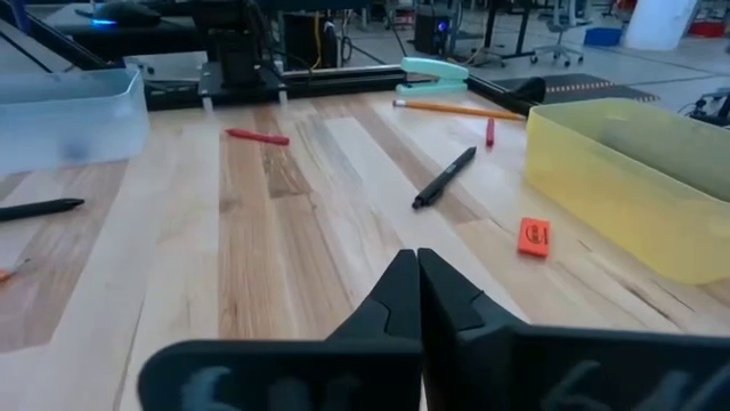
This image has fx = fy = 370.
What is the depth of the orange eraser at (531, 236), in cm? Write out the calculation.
Real span ≈ 2.3 cm
Edge pixels: (518, 235), (549, 238)
Span in the image = √((549 − 518)² + (238 − 235)²) = 31 px
Depth = focal length × real span / span in the image = 370 × 2.3 / 31 = 27.5 cm
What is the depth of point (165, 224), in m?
0.30
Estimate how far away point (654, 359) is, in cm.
3.4
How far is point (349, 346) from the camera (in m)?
0.03
